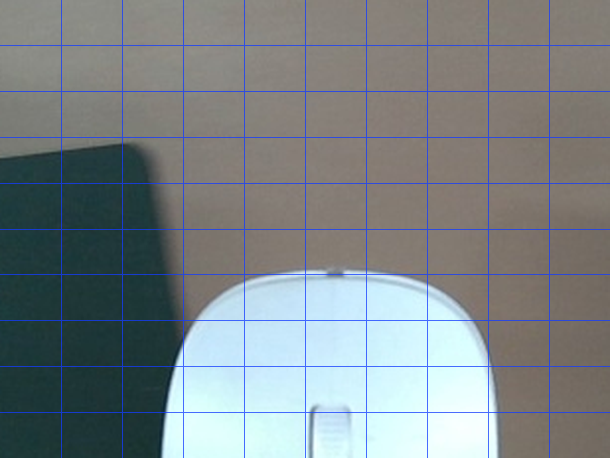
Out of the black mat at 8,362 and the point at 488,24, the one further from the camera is the black mat at 8,362.
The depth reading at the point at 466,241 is 29.9cm.
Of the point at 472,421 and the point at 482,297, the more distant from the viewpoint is the point at 482,297.
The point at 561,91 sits 28.0cm from the camera.
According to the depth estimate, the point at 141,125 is 32.1cm from the camera.
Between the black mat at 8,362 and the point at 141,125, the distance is 12.6cm.
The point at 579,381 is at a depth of 29.9cm.
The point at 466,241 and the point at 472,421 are 18.2cm apart.
